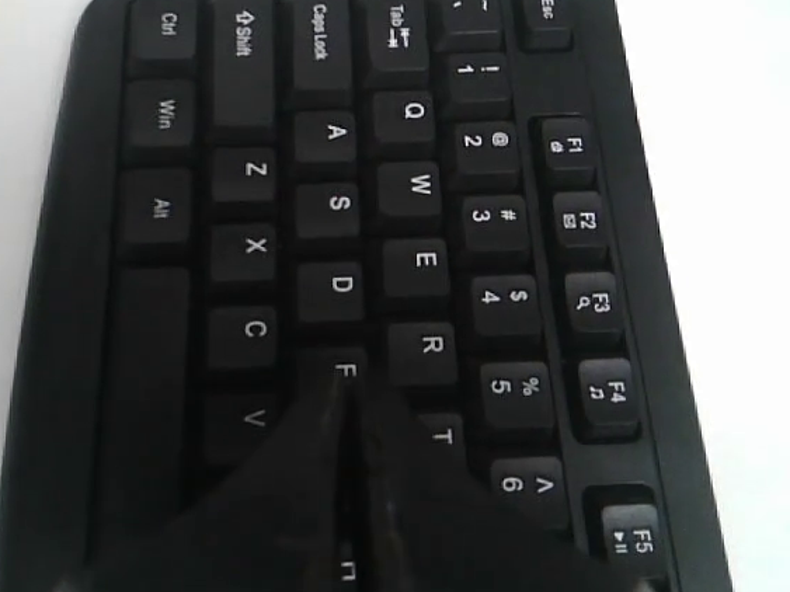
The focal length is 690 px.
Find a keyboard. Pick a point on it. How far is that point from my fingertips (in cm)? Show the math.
Where the fingertips would meet: at (349, 454), depth ≈ 12.0 cm
Keyboard: at (345, 178), depth ≈ 16.4 cm
Forward = object depth - fingertip depth = 16.4 - 12.0 = 4.4 cm
Right of the fingertips ≈ 0.0 cm
Down from the fingertips ≈ -5.3 cm
Distance = √(forward² + right² + down²) = √(4.4² + 0.0² + (-5.3)²) = 6.9 cm
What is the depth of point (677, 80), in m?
0.187
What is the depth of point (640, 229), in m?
0.161
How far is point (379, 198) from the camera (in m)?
0.160
